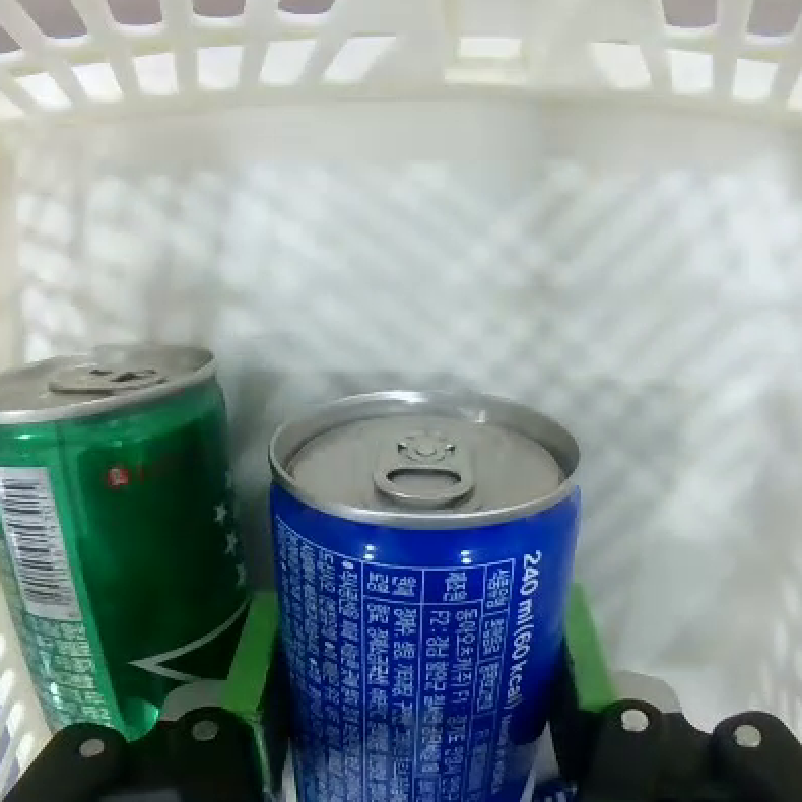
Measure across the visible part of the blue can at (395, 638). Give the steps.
Actual span ≈ 4.8 cm
Edge pixels: (281, 638), (563, 638)
Span in pixels = 563 - 281 = 282 px
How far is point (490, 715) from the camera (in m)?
0.11
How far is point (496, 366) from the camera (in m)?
0.15
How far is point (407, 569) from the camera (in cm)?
10.5
